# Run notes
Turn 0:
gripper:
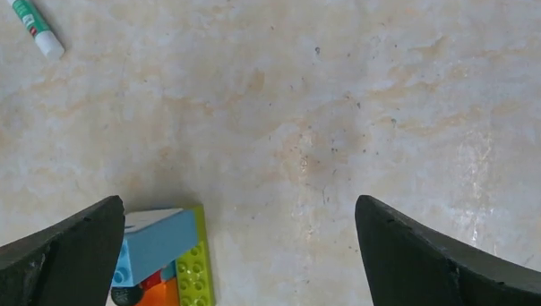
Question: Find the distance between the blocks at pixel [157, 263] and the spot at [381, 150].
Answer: My estimate is 19.2 cm.

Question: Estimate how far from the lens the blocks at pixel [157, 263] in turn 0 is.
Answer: Close to 27.9 cm.

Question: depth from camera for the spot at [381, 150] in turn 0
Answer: Around 31.3 cm.

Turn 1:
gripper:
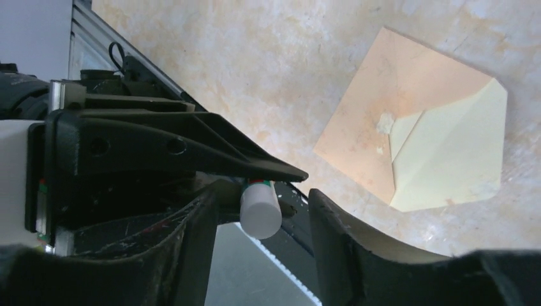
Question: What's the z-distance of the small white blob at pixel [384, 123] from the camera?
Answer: Looks like 30.1 cm.

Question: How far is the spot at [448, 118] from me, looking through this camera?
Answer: 26.8 cm.

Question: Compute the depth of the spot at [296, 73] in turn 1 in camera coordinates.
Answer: 34.4 cm or so.

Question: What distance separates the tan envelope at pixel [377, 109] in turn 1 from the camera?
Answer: Roughly 30.1 cm from the viewpoint.

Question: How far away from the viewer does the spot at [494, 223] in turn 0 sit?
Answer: 29.5 cm from the camera.

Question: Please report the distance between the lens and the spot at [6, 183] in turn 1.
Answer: It's roughly 10.7 cm from the lens.

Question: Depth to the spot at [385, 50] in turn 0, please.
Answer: Estimated at 30.7 cm.

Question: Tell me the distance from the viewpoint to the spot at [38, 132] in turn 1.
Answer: 11.0 cm or so.

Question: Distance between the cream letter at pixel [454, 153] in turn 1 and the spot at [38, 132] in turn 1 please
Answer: Roughly 32.0 cm.

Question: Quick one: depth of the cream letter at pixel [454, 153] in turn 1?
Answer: Maybe 27.2 cm.

